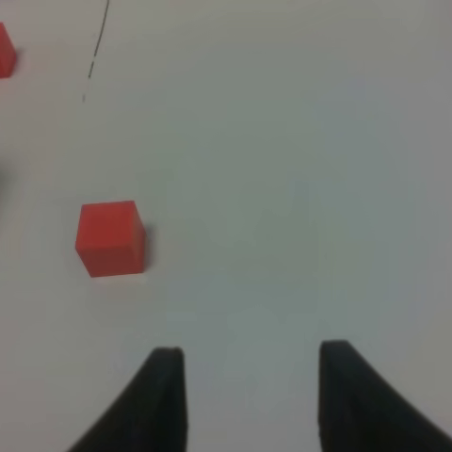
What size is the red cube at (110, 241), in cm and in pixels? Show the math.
Actual size ≈ 5.2 cm
Opposite edges: (107, 202), (113, 275)
Size in pixels = sqrt((113 - 107)^2 + (275 - 202)^2) = 73 px
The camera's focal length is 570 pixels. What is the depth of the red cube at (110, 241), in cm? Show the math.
Distance from the camera = focal length * actual size / size in pixels = 570 * 5.2 / 73 = 40.6 cm
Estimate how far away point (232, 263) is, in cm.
40.5
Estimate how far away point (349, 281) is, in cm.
38.8
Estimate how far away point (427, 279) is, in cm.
38.5
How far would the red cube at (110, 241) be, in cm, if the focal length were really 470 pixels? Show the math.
Distance from the camera = focal length * actual size / size in pixels = 470 * 5.2 / 73 = 33.5 cm
